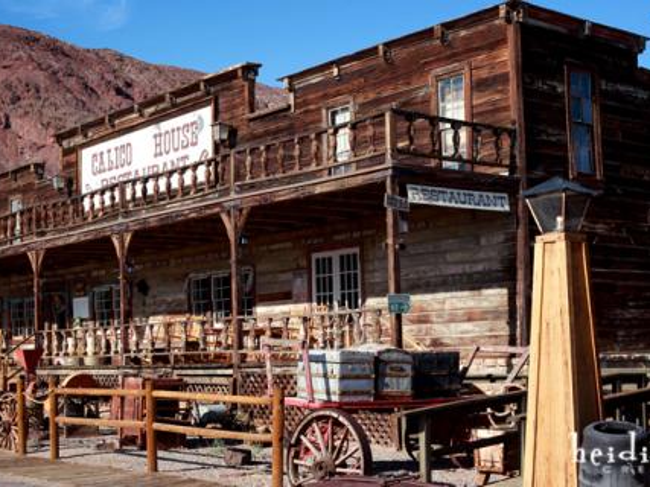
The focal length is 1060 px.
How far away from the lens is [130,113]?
1060 inches

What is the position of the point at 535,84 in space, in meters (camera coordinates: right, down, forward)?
(3.50, -2.65, 17.76)

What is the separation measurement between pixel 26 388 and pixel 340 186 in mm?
5679

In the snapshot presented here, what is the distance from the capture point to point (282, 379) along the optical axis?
56.5 ft

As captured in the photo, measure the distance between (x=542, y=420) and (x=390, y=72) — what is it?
43.7ft

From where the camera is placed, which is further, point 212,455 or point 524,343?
point 524,343

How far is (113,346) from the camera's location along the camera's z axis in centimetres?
2330

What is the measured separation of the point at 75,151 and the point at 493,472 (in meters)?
21.0

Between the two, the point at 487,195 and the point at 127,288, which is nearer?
the point at 487,195

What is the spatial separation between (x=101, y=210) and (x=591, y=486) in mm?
17405

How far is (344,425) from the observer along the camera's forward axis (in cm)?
1040

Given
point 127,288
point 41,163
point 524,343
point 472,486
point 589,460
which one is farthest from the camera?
point 41,163

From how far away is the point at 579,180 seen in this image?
18.3 metres

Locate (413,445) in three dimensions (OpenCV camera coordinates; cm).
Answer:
(95, 217, 1144)

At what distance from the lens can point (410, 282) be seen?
743 inches

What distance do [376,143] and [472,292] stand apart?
12.0 feet

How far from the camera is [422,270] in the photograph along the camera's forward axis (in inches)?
736

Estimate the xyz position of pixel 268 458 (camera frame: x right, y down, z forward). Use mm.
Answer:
(-731, 2793, 13738)

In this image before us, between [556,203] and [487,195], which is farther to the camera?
[487,195]

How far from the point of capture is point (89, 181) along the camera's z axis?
28.4 m

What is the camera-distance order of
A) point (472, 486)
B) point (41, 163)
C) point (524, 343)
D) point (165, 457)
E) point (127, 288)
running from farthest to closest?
point (41, 163) > point (127, 288) > point (524, 343) > point (165, 457) > point (472, 486)

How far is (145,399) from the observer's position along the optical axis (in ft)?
45.6

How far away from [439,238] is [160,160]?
9.47 m
